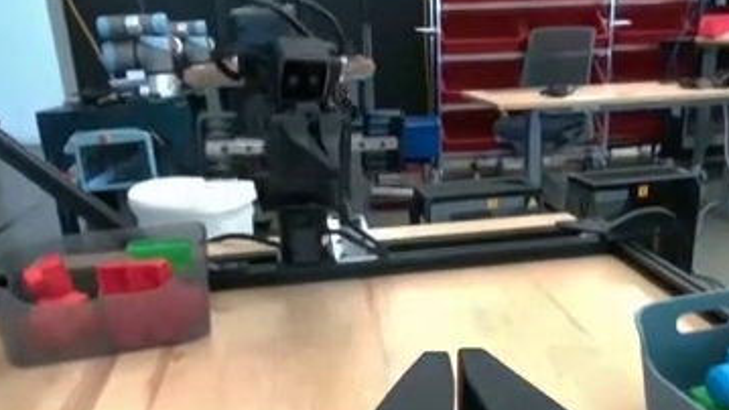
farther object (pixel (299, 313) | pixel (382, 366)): pixel (299, 313)
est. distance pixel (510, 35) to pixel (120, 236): 175 inches
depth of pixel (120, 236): 28 inches
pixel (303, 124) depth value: 22 inches
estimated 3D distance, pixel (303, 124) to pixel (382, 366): 8 inches
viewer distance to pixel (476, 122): 191 inches
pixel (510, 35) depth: 188 inches
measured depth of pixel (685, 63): 187 inches
